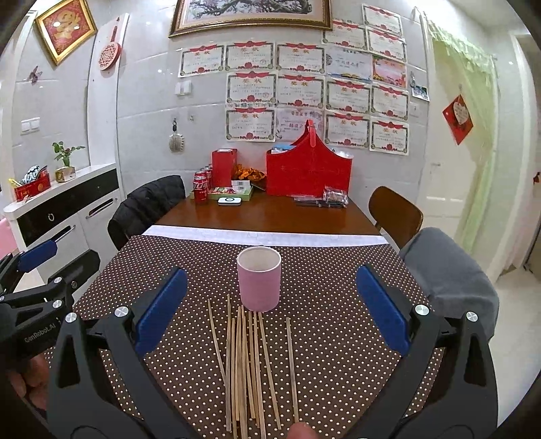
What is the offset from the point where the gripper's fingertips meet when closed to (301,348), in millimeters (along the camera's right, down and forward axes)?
(49, 202, 164)

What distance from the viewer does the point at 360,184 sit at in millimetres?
1157

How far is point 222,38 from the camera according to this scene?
0.865 metres

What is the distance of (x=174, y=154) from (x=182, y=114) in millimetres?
247

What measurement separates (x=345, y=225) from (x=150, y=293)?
0.731 metres

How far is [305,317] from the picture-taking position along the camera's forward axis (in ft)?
1.175

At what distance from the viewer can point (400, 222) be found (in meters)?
0.778

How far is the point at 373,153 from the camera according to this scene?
1.083 m

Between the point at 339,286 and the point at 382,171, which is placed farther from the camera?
the point at 382,171

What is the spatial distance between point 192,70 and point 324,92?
75.7cm

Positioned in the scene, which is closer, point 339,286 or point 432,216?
point 339,286

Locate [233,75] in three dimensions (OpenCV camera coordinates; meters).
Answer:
(-0.210, -0.725, 0.959)

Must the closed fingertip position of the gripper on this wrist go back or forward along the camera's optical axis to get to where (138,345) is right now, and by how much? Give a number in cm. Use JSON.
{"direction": "back", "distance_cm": 7.3}

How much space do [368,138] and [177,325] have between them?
3.947 ft

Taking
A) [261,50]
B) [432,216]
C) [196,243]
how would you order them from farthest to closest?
[432,216], [261,50], [196,243]

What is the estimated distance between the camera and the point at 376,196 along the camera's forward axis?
995 millimetres

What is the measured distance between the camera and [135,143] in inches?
43.82

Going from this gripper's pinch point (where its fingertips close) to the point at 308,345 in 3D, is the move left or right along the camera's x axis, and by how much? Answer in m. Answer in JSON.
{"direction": "right", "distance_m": 0.063}

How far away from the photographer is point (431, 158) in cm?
106.6

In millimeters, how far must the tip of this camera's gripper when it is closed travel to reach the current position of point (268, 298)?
266

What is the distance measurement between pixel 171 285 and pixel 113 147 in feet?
5.022

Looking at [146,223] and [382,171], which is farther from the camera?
[382,171]

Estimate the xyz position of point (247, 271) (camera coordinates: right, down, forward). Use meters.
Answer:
(-0.041, 0.105, 0.335)

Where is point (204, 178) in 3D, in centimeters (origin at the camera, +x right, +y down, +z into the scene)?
(-29.5, -13.3, 87.7)

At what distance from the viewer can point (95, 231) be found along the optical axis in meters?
0.957

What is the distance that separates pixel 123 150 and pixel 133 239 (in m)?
0.959

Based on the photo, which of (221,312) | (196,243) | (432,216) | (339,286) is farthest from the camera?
(432,216)
